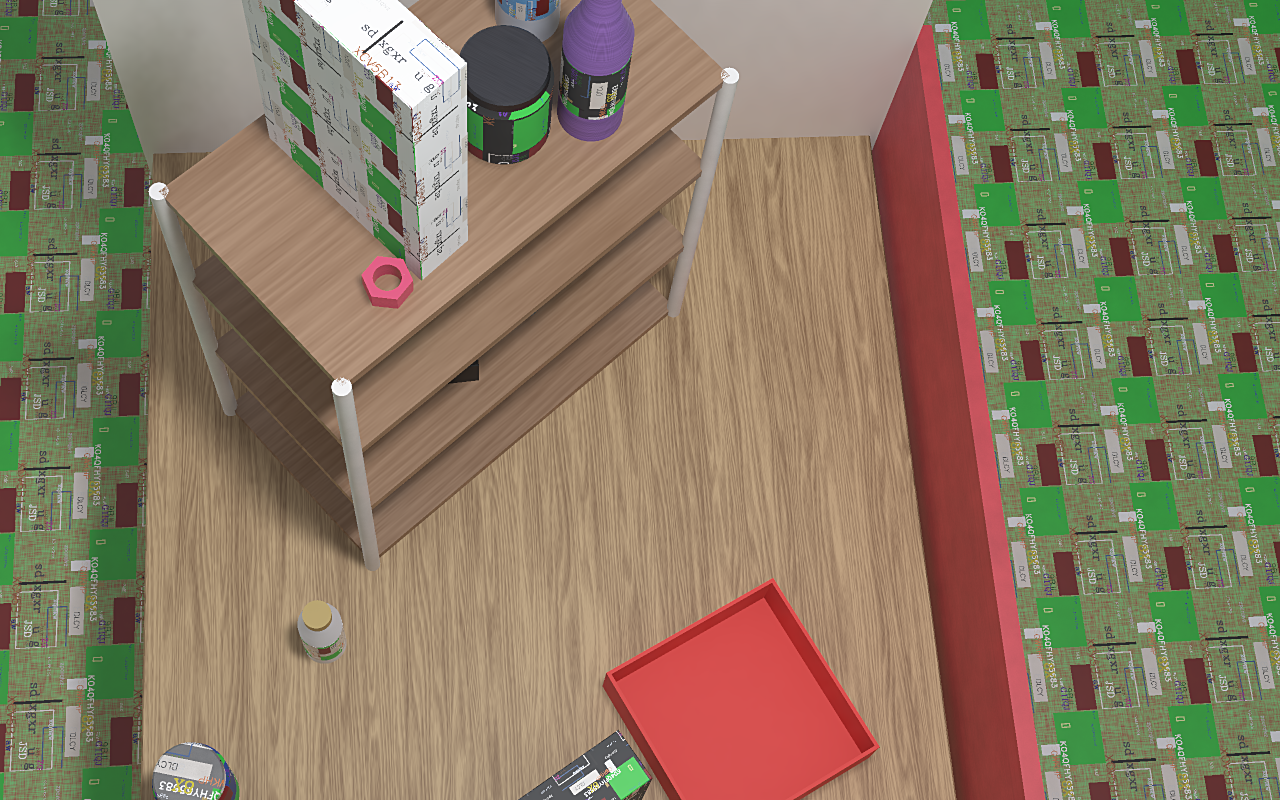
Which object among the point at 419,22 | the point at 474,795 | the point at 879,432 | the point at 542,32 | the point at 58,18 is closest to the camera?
the point at 419,22

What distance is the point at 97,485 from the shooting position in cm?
279.0

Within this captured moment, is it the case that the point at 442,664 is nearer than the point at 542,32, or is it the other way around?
the point at 542,32

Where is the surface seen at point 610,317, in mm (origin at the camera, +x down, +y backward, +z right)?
(-97, -2246, -35)

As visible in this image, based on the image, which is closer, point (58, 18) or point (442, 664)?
point (442, 664)

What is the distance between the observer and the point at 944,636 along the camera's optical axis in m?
2.152

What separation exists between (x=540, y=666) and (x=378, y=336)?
58.7 centimetres

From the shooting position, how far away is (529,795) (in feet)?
5.875

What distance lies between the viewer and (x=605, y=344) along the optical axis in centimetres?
223.3

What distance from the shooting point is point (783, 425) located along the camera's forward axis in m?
2.228

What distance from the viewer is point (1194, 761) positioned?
2776mm

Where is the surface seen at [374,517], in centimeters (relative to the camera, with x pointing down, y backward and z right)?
(13.1, -213.5, -29.7)

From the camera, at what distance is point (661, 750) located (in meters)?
2.077

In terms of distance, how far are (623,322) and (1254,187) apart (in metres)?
1.380

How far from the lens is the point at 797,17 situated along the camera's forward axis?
2108 mm

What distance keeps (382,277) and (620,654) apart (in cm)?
62.8

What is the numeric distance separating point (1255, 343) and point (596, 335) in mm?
1296
